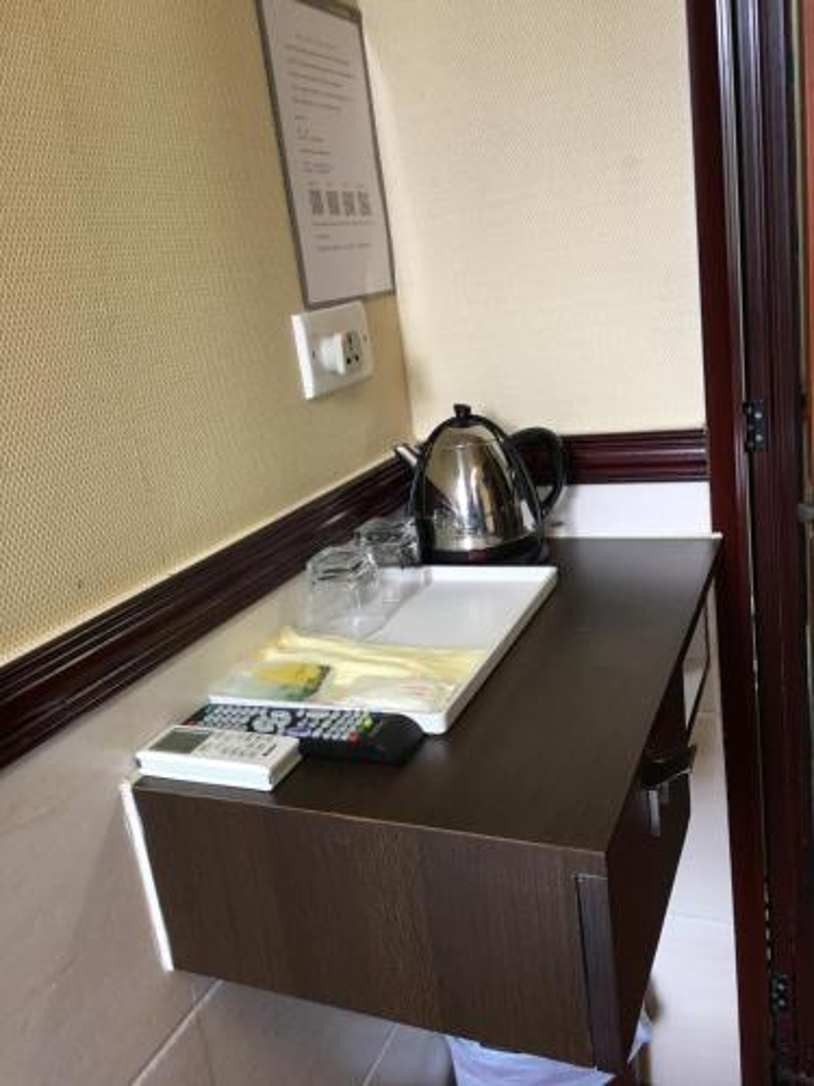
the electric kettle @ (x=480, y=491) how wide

roughly 17 centimetres

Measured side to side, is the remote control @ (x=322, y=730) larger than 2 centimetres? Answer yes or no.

yes

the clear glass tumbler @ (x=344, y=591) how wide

roughly 7 centimetres

